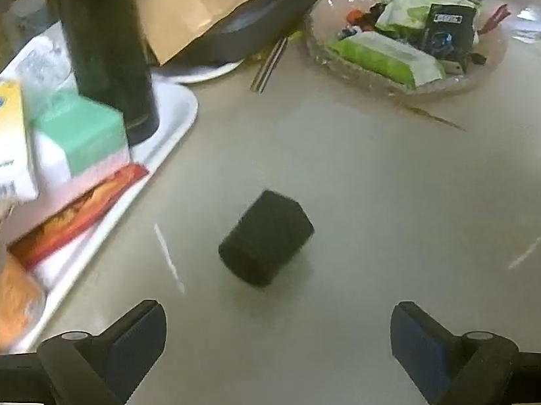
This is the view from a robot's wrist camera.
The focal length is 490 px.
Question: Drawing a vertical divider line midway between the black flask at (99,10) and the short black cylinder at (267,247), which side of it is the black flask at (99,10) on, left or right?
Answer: left

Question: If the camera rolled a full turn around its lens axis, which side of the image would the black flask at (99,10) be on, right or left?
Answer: left

